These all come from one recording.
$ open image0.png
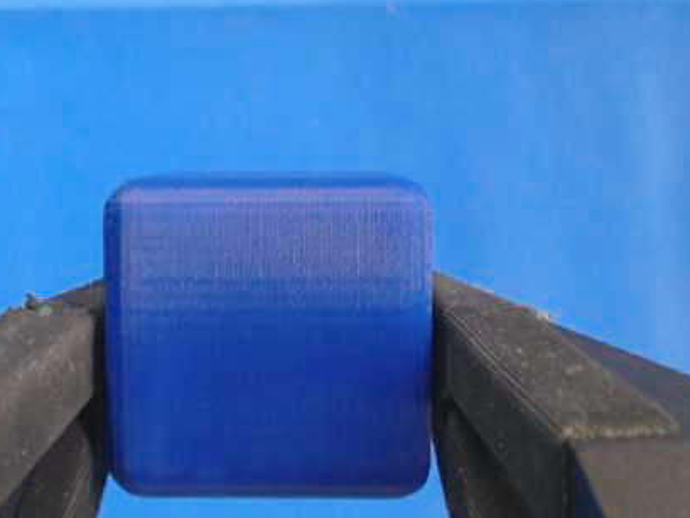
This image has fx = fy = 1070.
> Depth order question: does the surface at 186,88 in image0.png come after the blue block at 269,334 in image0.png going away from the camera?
Yes
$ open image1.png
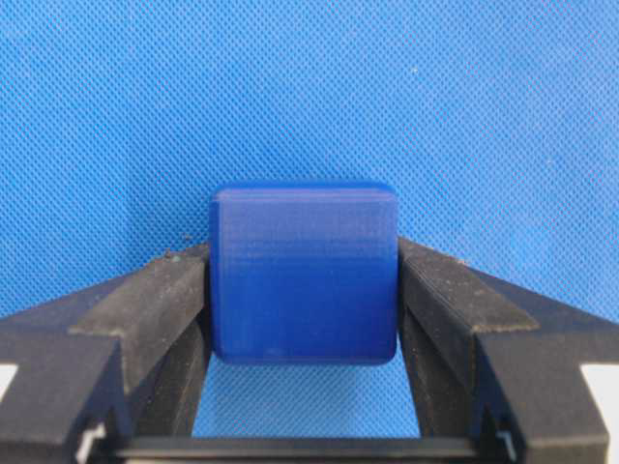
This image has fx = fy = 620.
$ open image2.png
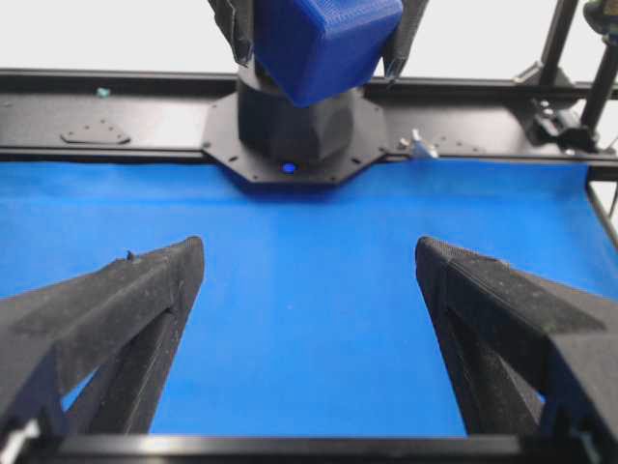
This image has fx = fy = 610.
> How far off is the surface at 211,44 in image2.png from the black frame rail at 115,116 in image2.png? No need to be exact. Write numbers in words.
Twenty-two centimetres
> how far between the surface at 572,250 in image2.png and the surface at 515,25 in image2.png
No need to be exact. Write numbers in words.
Fifty centimetres
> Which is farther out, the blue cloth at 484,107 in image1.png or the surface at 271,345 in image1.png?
The blue cloth at 484,107 in image1.png
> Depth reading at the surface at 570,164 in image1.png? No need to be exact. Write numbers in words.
Seventeen centimetres
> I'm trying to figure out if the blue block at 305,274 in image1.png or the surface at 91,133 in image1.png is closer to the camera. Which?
The blue block at 305,274 in image1.png
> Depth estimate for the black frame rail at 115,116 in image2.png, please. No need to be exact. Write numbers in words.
Seventy-three centimetres
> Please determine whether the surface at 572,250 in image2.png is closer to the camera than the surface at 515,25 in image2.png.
Yes
